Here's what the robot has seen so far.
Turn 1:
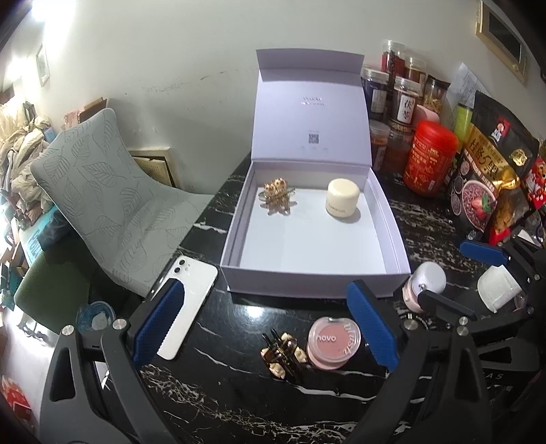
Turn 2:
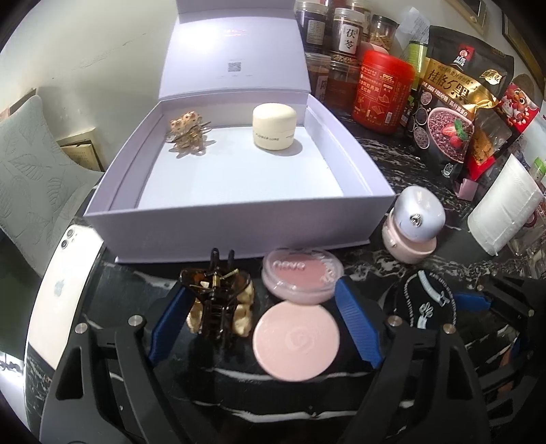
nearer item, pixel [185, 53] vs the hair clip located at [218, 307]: the hair clip located at [218, 307]
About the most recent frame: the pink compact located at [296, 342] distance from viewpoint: 10.1 cm
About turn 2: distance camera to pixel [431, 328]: 9.3 cm
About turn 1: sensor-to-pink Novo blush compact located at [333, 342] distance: 18.1 cm
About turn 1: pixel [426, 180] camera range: 34.1 cm
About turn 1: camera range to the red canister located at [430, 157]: 31.0 cm
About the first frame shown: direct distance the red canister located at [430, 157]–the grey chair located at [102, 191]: 97.8 cm
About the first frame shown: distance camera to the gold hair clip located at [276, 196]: 34.5 cm
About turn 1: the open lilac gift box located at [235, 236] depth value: 28.0 cm
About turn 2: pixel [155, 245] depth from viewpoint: 13.5 cm
